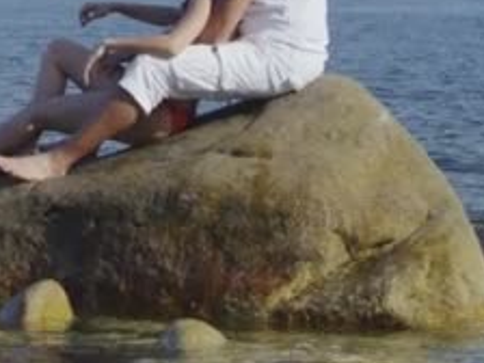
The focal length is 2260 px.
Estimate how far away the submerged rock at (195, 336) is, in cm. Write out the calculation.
Opposite edges: (162, 335), (228, 340)
Actual span ≈ 34.4 cm
Span in the image = √((228 − 162)² + (340 − 335)²) = 66 px
Distance from the camera = focal length × actual span ÷ span in the image = 2260 × 34.4 ÷ 66 = 1177.9 cm
